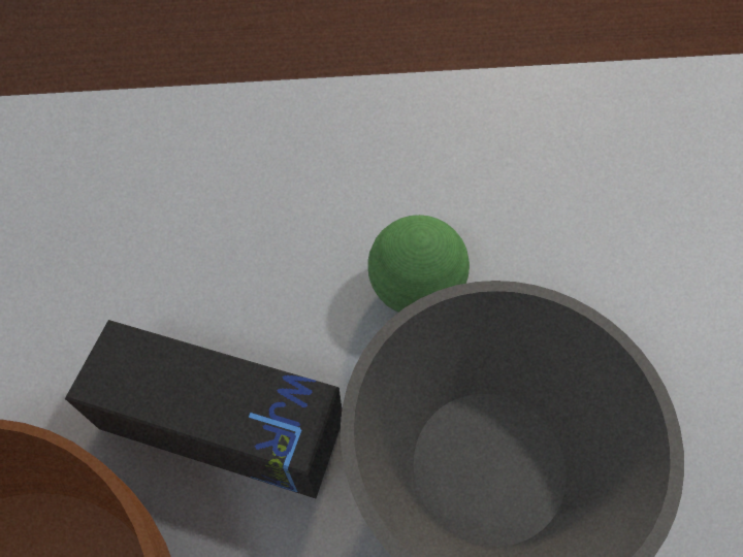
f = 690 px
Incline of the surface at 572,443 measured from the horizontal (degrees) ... 65 deg
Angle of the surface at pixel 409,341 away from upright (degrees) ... 24 deg
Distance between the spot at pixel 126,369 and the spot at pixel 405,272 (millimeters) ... 103 mm
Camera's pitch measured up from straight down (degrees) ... 30 deg
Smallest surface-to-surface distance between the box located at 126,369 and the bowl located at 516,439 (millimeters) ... 11 mm
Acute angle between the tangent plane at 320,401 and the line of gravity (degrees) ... 90 deg
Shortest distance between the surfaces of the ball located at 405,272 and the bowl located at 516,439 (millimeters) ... 17 mm
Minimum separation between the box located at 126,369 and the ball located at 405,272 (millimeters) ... 43 mm
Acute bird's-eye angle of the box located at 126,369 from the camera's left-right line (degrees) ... 17 deg
